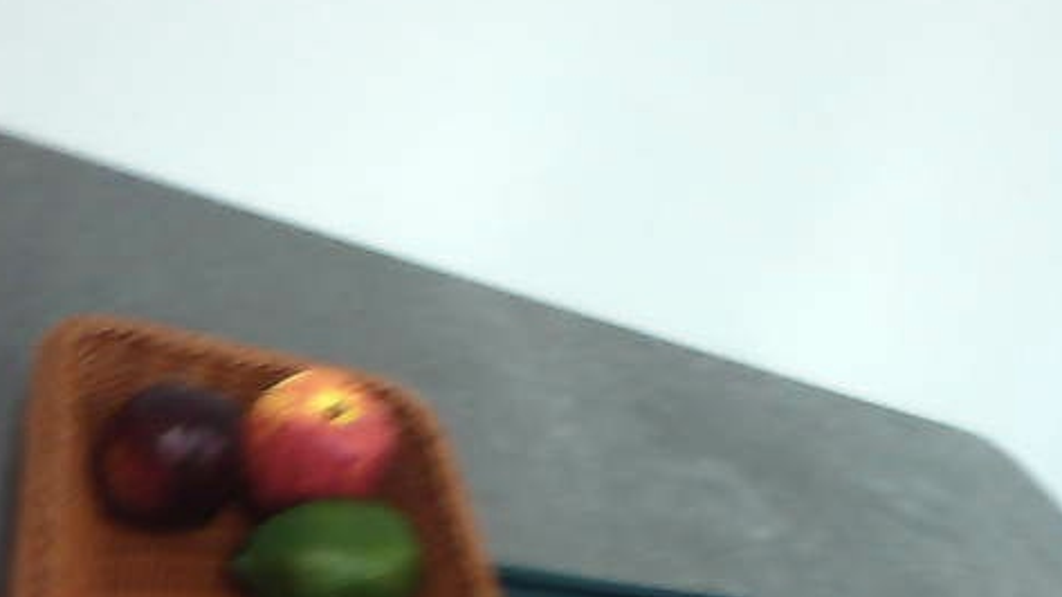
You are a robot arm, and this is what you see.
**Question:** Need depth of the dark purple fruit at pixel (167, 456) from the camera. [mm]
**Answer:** Around 433mm.

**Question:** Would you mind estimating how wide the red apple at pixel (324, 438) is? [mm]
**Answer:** Around 73mm.

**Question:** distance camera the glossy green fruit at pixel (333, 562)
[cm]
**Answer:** Around 43.4cm.

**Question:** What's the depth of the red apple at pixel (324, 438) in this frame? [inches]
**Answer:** Around 18.3in.

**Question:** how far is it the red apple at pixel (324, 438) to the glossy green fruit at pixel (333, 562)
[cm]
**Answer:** Around 6.2cm.

